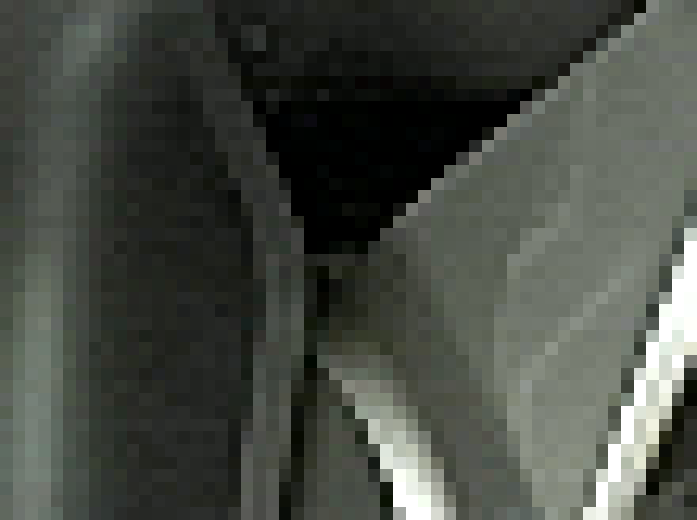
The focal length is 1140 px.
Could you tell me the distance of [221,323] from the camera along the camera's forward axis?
0.741ft

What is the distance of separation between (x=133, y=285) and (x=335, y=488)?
0.189 ft

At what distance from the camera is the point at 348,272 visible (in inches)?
9.52

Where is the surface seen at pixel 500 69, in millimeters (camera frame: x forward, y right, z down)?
(331, 45, -56)

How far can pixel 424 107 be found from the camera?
12.58 inches

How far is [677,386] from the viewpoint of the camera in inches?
7.48

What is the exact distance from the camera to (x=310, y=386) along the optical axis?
235 mm

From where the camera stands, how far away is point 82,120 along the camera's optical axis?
0.226 meters

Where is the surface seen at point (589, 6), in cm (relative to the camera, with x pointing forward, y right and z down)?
(34.3, 7.5, -7.8)

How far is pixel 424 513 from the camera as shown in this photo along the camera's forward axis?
0.217m

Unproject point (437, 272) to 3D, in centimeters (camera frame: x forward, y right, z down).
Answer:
(22.3, 1.8, 0.2)

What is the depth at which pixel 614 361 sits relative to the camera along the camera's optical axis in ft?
0.628

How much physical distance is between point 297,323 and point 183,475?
43 mm

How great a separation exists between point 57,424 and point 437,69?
144mm

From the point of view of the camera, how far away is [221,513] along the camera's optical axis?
24.0cm
